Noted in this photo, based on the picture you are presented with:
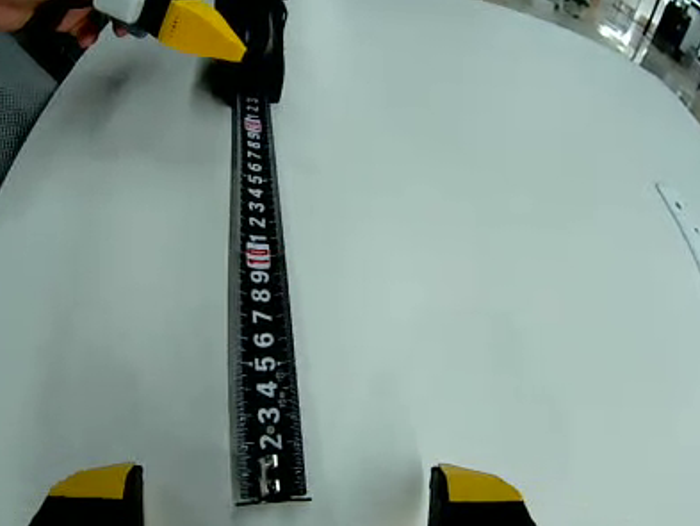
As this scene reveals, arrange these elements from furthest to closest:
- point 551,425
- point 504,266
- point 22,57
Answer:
point 22,57
point 504,266
point 551,425

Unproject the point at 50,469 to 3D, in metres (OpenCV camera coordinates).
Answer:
(-0.124, 0.089, 0.104)

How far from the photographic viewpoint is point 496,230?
0.199 m

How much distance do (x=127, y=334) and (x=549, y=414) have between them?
19.7 cm

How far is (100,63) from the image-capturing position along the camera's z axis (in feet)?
0.860

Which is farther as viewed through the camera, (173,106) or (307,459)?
(173,106)

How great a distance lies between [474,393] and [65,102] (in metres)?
0.355

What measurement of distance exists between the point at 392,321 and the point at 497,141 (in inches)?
6.32

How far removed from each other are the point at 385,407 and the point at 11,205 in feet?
0.832

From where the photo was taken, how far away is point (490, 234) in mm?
197

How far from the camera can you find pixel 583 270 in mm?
195

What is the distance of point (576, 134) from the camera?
272 mm

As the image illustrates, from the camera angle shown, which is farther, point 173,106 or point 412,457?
point 173,106

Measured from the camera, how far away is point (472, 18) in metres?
0.382

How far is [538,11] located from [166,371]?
4.066 m

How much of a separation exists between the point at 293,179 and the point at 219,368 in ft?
0.351

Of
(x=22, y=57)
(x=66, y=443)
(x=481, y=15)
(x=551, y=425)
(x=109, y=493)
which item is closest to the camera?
(x=109, y=493)

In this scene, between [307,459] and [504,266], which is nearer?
[307,459]

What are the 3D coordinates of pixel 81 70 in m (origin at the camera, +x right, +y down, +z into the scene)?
(-0.244, -0.191, 0.256)

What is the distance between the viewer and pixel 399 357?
0.155 metres

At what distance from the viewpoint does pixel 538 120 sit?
26.9cm

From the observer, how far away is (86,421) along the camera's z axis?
12.0 centimetres

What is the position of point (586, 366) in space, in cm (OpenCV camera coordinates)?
(12.6, 5.0, 16.4)
